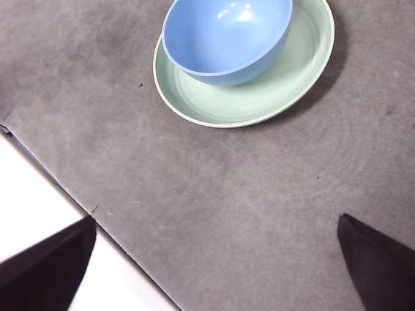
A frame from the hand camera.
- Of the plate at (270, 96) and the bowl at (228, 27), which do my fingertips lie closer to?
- Closer one's the plate.
